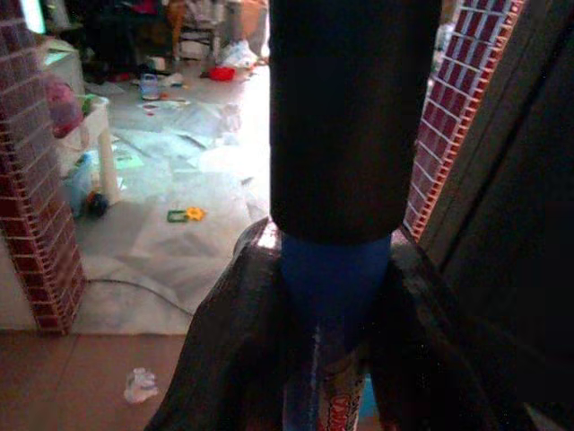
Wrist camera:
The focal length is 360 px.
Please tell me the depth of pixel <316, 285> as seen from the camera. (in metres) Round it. Around 0.06 m
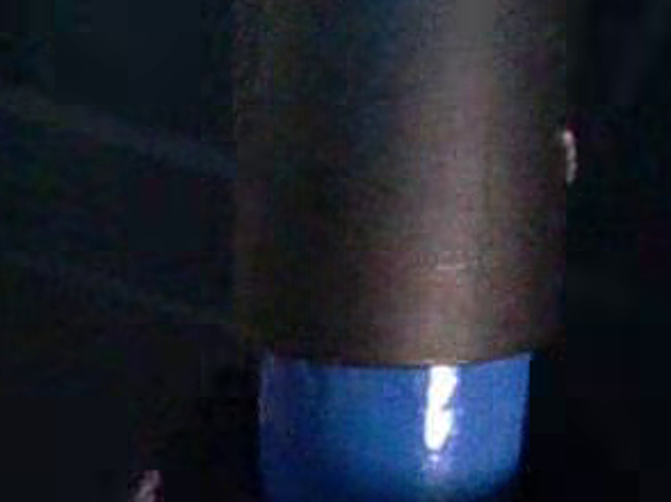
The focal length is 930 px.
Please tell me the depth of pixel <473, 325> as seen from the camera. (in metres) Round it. Around 0.06 m
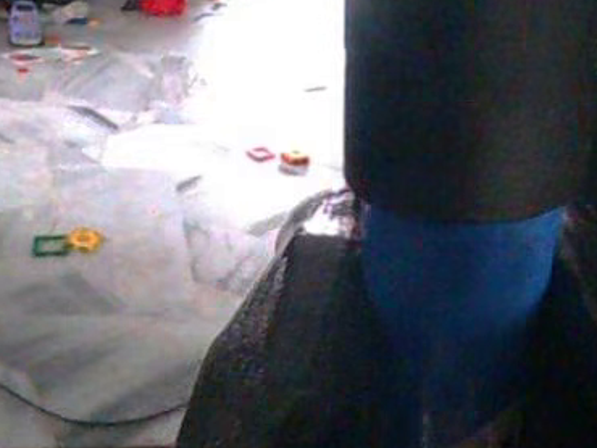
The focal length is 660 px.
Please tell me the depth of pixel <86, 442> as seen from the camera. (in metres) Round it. Around 1.13 m
